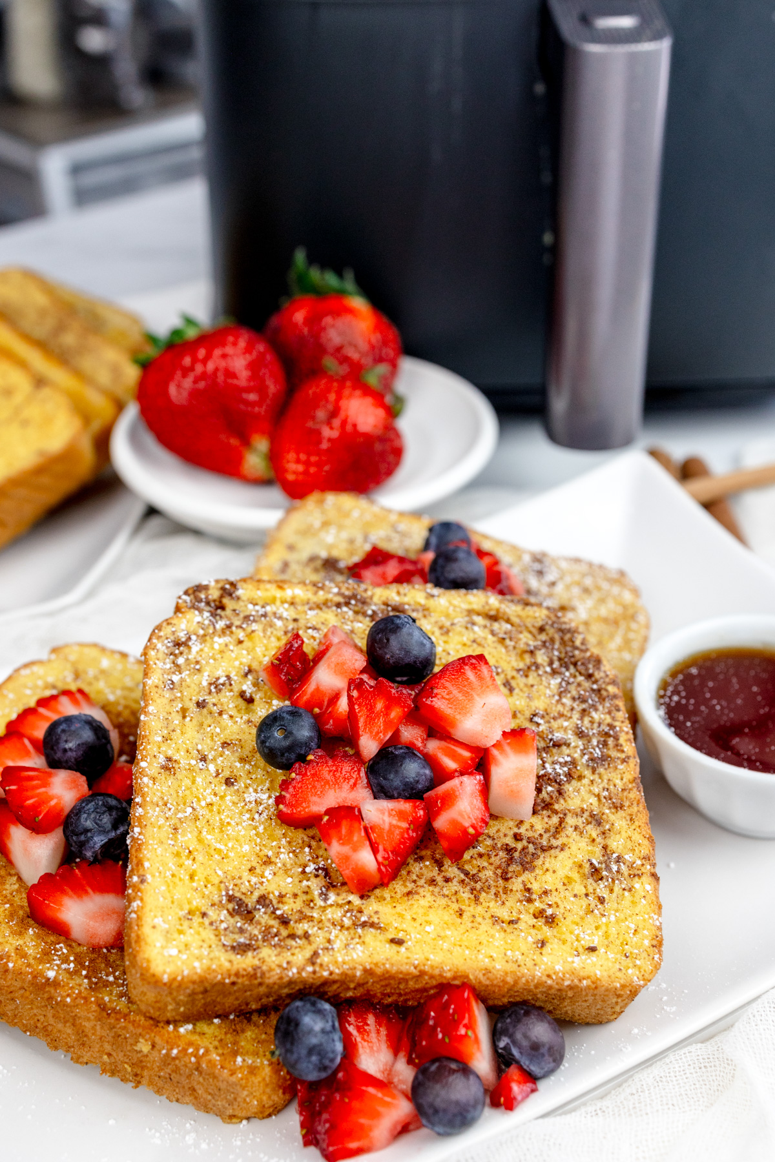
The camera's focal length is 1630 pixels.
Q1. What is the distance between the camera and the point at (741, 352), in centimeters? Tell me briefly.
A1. Somewhere near 48.2 cm.

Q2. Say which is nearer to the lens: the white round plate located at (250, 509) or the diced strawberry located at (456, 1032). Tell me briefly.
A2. The diced strawberry.

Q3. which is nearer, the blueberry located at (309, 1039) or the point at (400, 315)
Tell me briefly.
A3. That would be the blueberry located at (309, 1039).

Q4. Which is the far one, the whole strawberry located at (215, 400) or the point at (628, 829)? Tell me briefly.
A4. The whole strawberry located at (215, 400).

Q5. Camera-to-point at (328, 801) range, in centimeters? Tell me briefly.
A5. Somewhere near 31.5 cm.

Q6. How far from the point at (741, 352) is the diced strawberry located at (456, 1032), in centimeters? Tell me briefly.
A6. Close to 25.3 cm.

